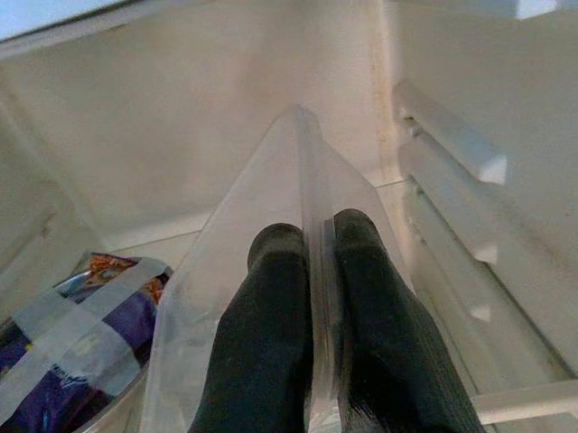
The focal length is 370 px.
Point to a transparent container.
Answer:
(272, 207)

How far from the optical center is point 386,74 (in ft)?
1.013

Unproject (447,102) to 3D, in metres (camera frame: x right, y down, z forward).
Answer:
(0.095, -0.065, 0.217)

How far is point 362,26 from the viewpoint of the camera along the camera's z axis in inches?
11.51

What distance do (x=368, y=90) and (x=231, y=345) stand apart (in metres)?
0.299

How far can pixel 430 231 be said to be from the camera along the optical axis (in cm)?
29.5

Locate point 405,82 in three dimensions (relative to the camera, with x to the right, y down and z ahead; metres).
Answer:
(0.090, -0.099, 0.279)

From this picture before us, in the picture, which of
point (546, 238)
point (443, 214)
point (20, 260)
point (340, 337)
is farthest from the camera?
point (20, 260)

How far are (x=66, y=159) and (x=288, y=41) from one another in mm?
243

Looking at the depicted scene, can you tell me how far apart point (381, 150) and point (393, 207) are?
67 mm

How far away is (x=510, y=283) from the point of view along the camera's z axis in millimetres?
192

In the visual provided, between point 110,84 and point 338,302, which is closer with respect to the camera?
point 338,302

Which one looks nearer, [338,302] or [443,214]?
[338,302]

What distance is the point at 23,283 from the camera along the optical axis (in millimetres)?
316

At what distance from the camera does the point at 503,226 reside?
18.7 cm

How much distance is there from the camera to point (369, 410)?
60 millimetres

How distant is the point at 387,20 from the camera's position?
283 millimetres

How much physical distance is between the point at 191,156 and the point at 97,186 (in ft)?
0.355
